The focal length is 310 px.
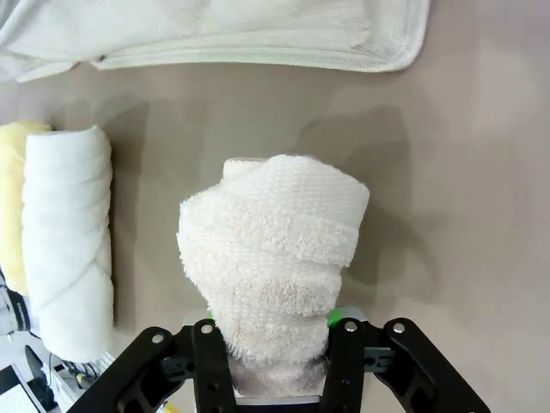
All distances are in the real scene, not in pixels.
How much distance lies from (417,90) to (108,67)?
0.249 metres

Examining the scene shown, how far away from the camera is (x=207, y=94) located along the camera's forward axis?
0.625ft

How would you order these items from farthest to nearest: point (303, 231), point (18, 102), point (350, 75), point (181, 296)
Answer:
1. point (18, 102)
2. point (181, 296)
3. point (350, 75)
4. point (303, 231)

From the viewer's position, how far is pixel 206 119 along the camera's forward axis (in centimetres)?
19.3

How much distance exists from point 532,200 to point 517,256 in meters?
0.030

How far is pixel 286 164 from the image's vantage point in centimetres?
10.0

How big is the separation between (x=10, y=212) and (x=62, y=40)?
242 mm

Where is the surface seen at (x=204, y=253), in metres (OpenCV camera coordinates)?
(-0.024, 0.014, 0.102)

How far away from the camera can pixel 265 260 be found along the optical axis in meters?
0.097

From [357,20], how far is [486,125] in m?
0.083

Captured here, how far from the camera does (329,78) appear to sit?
155 millimetres

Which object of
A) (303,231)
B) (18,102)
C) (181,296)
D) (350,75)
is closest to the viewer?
(303,231)

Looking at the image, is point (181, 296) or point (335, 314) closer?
point (335, 314)

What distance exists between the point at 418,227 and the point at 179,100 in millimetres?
174

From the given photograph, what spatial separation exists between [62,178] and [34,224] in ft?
0.157

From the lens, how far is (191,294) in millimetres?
222

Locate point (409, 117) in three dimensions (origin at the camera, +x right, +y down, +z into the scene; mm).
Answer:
(67, -47, 140)

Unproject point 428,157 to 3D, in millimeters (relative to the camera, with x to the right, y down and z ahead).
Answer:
(75, -27, 139)

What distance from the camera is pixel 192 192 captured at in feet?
0.677

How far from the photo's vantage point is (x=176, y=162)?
210 millimetres

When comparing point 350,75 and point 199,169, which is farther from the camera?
point 199,169

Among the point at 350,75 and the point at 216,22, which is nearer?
the point at 216,22

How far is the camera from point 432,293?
5.78 inches
